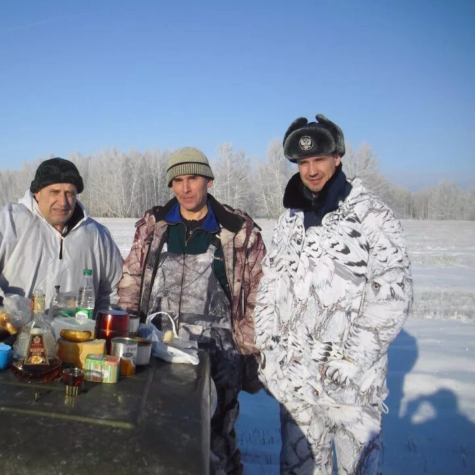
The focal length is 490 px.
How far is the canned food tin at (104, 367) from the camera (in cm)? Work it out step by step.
Edge pixels: (84, 369), (119, 369)
True size ≈ 15.5 cm
Size in the image = 119 − 84 = 35 px
Distance = focal length × true size ÷ size in the image = 490 × 15.5 ÷ 35 = 217.0 cm
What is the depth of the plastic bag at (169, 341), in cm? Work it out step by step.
Edge pixels: (149, 315), (196, 364)
True size ≈ 36.7 cm
Size in the image = √((196 − 149)² + (364 − 315)²) = 68 px
Distance = focal length × true size ÷ size in the image = 490 × 36.7 ÷ 68 = 264.5 cm
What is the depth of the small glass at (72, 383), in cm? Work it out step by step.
Edge pixels: (72, 367), (72, 396)
True size ≈ 11.9 cm
Size in the image = 396 − 367 = 29 px
Distance = focal length × true size ÷ size in the image = 490 × 11.9 ÷ 29 = 201.1 cm
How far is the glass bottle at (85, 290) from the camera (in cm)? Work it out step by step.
Edge pixels: (90, 268), (83, 318)
True size ≈ 34.8 cm
Size in the image = √((90 − 83)² + (318 − 268)²) = 50 px
Distance = focal length × true size ÷ size in the image = 490 × 34.8 ÷ 50 = 341.0 cm
